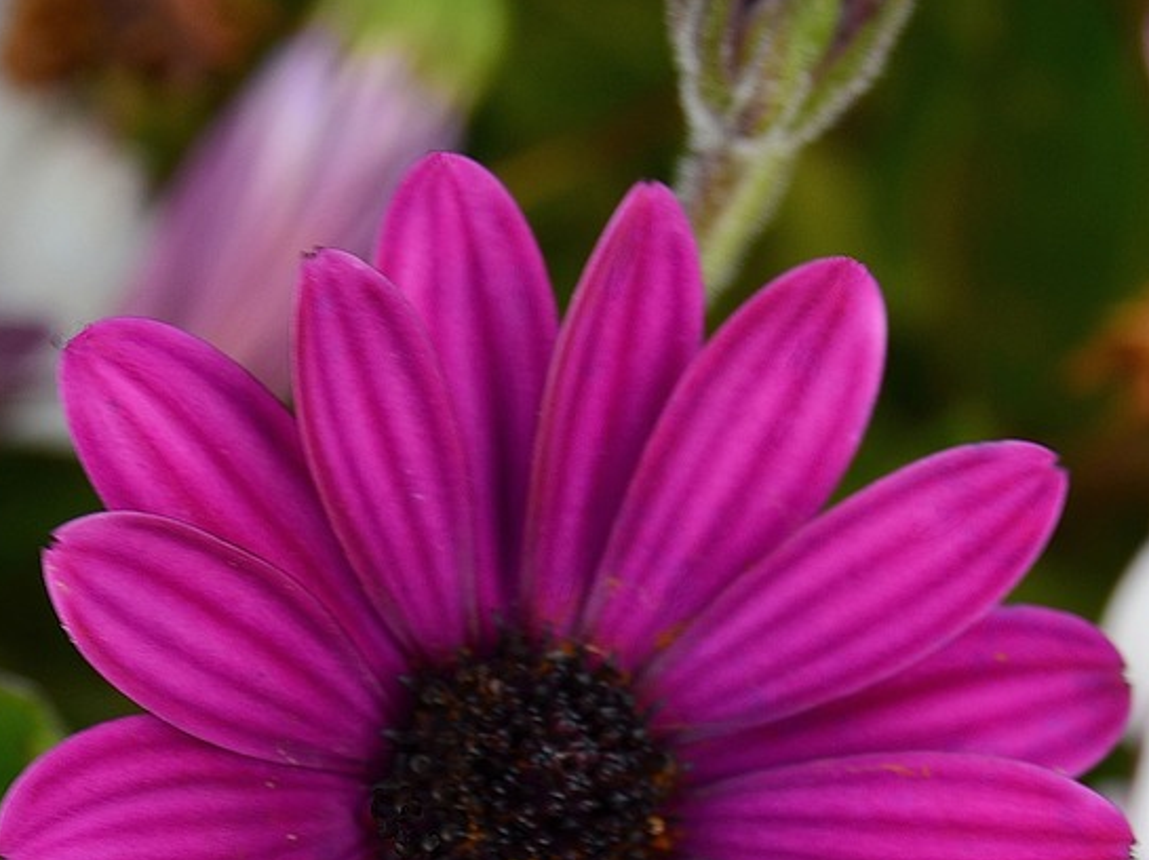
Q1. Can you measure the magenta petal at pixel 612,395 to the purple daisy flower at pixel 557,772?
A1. Going straight from the magenta petal at pixel 612,395 to the purple daisy flower at pixel 557,772 covers 0.017 m.

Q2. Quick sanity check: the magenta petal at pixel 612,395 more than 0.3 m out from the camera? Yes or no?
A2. no

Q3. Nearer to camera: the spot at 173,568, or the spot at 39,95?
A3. Of the spot at 173,568 and the spot at 39,95, nearest the camera position is the spot at 173,568.

